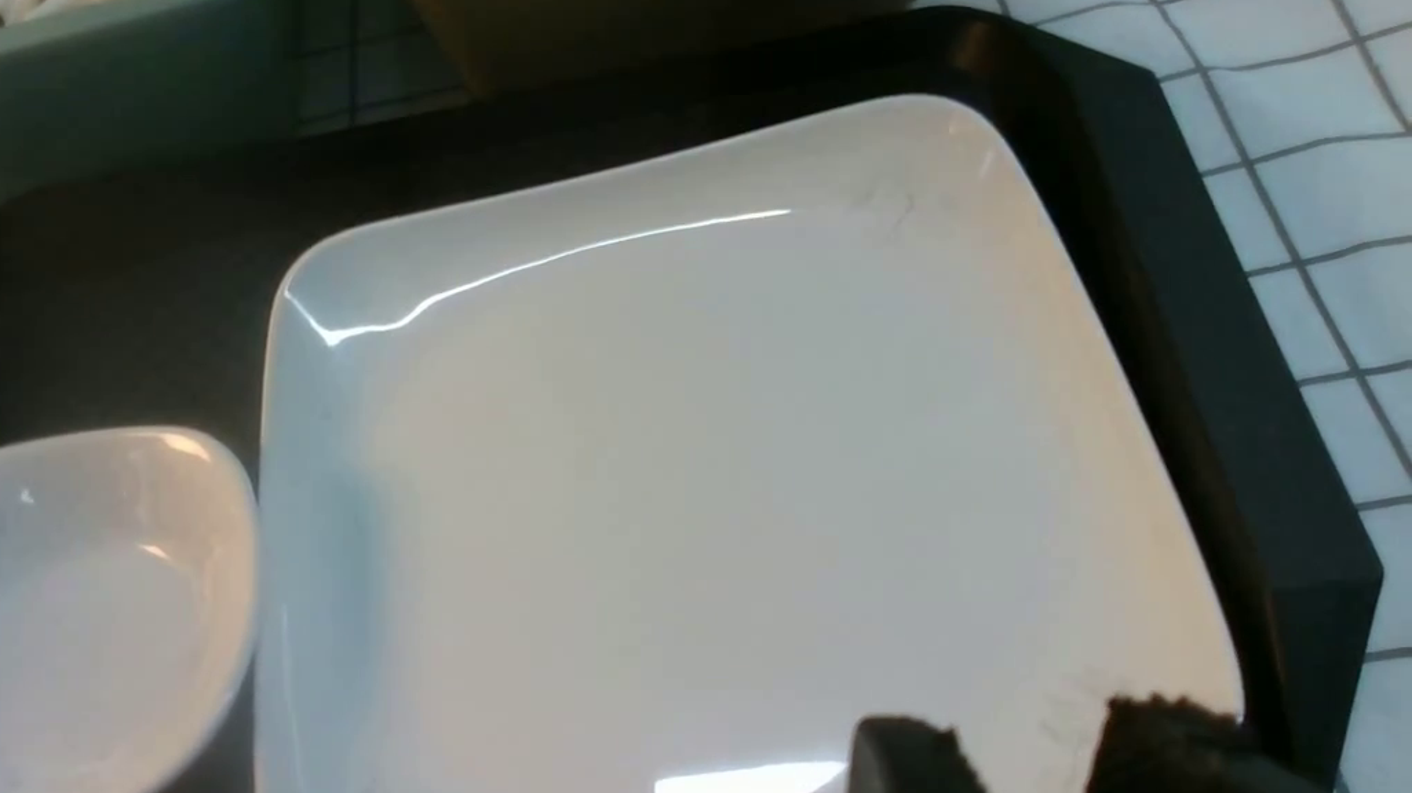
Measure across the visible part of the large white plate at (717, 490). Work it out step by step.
Physical size ≈ 25.2 cm
Edges: (260, 653), (1149, 435)
Size in pixels = sqrt((1149 - 260)^2 + (653 - 435)^2) = 915 px
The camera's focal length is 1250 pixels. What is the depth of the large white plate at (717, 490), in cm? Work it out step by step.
Distance from the camera = focal length * physical size / size in pixels = 1250 * 25.2 / 915 = 34.4 cm
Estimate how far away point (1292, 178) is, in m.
0.39
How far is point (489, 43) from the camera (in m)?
0.44
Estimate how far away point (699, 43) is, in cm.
45.6
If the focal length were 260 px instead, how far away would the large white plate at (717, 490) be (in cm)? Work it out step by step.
Distance from the camera = focal length * physical size / size in pixels = 260 * 25.2 / 915 = 7.2 cm
